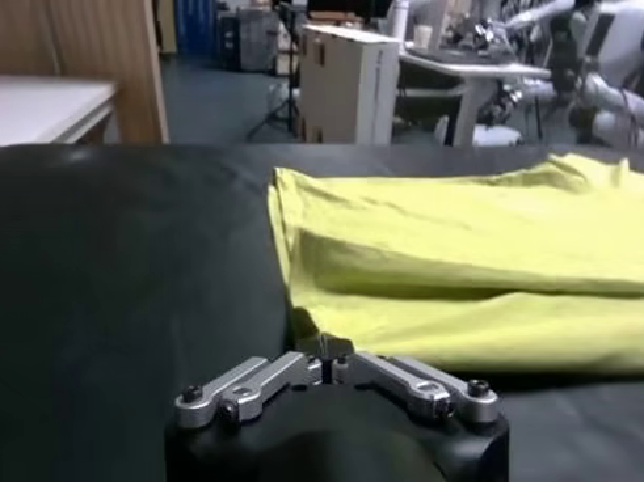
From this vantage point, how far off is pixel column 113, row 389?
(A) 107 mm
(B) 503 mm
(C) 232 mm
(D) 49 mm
C
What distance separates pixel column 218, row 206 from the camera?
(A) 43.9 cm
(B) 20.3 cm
A
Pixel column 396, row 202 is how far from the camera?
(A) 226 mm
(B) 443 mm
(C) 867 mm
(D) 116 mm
B
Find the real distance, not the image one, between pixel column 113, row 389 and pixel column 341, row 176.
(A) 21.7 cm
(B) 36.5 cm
B
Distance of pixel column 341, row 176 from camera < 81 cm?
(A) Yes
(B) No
A
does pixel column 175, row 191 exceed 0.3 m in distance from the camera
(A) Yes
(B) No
A
